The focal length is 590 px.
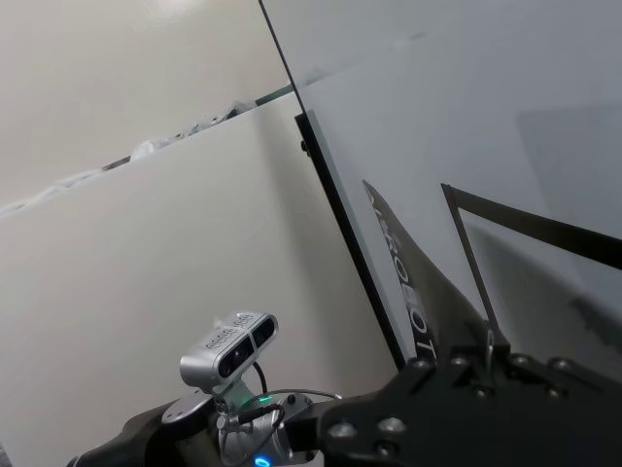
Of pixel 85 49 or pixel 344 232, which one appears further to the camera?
pixel 85 49

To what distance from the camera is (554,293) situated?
1.087ft

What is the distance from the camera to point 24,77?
3.801 feet

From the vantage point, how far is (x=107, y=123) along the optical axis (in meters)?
1.182

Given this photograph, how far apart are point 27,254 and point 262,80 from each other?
556 millimetres

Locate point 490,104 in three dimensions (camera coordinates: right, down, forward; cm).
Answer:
(8.8, -7.1, 30.5)

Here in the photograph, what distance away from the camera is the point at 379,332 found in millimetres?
1146

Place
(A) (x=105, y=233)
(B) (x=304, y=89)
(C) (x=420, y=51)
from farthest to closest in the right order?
1. (A) (x=105, y=233)
2. (B) (x=304, y=89)
3. (C) (x=420, y=51)

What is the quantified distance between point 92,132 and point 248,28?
37.3cm

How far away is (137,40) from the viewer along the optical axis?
3.839ft

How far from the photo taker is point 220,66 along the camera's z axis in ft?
3.905

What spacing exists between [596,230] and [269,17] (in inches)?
26.93

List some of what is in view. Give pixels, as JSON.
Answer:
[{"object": "poster", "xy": [418, 292]}]

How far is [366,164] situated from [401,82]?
22.7 centimetres

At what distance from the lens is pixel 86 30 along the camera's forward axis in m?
1.159

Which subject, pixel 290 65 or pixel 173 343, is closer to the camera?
pixel 290 65

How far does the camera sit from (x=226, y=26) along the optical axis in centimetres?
118.0

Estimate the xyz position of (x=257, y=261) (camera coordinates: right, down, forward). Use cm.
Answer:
(-11.8, 3.7, 111.0)
